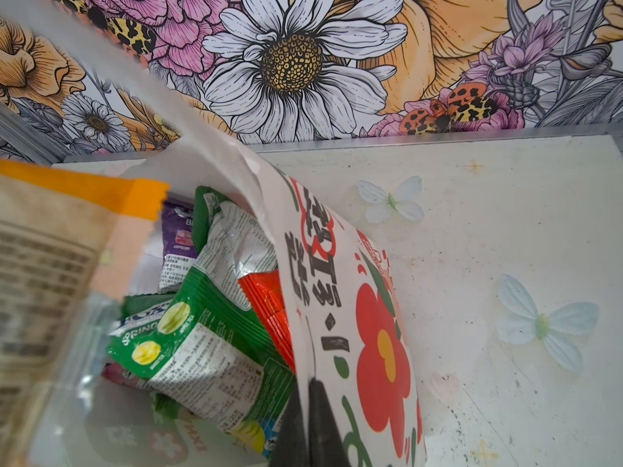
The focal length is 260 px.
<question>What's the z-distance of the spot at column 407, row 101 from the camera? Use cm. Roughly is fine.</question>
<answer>46</answer>
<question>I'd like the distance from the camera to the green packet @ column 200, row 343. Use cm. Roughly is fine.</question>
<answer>15</answer>
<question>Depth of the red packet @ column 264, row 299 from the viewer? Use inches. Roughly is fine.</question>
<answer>6</answer>
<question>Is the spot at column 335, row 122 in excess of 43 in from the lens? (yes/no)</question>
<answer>No</answer>
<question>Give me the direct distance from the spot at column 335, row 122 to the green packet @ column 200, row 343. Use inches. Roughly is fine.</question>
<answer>18</answer>
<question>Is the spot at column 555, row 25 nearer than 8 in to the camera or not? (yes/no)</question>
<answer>No</answer>
